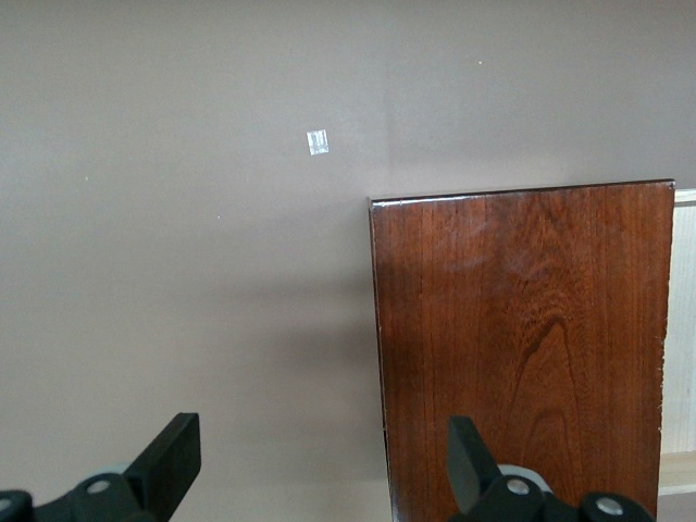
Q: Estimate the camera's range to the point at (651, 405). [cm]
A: Roughly 38.4cm
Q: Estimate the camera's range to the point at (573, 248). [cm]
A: Roughly 35.9cm
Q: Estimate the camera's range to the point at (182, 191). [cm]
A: Roughly 56.0cm
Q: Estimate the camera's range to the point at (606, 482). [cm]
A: Roughly 39.9cm
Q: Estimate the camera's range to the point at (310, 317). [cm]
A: Roughly 59.0cm
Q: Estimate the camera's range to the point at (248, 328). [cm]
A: Roughly 59.4cm
